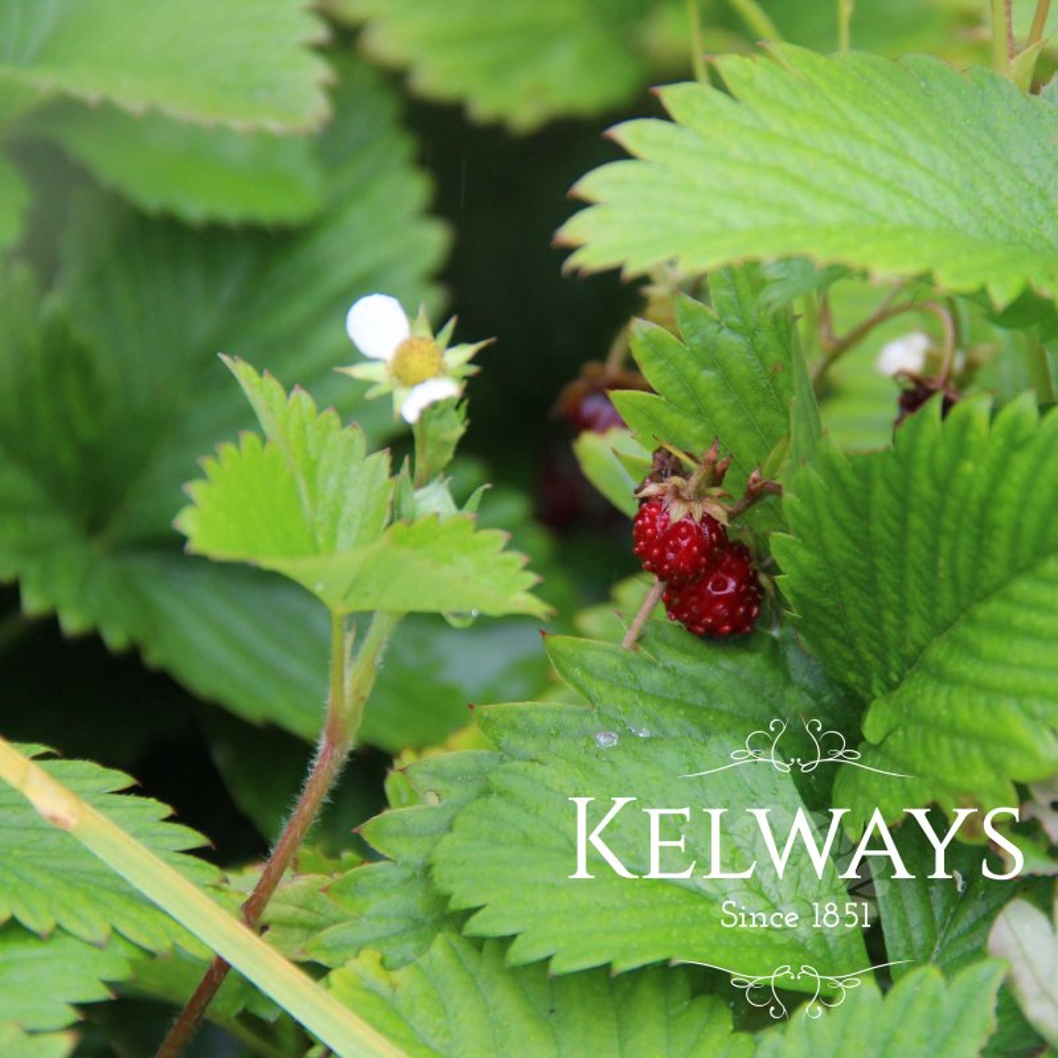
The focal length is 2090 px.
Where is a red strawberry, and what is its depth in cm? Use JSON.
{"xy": [718, 597], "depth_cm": 24.7}
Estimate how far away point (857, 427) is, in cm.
33.6
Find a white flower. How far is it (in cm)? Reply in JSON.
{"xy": [405, 356], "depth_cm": 25.1}
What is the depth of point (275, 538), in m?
0.222
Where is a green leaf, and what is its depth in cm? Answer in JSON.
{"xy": [648, 766], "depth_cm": 23.9}
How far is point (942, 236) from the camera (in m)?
0.231
